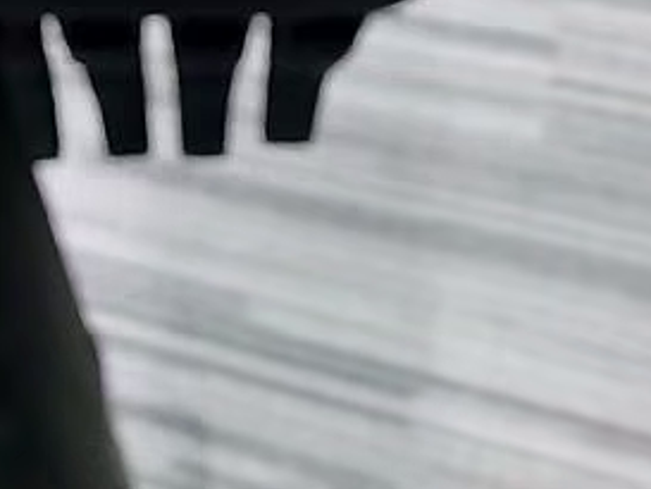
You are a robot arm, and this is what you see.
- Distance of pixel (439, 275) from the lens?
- Pixel (439, 275) has a depth from the camera of 59.9cm.
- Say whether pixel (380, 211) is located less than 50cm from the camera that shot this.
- no
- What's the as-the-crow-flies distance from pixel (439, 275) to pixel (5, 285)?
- The 3D distance between pixel (439, 275) and pixel (5, 285) comes to 54.4cm.
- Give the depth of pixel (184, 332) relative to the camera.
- The distance from the camera to pixel (184, 332) is 58.9cm.
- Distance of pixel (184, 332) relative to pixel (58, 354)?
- The straight-line distance between pixel (58, 354) and pixel (184, 332) is 52.2cm.
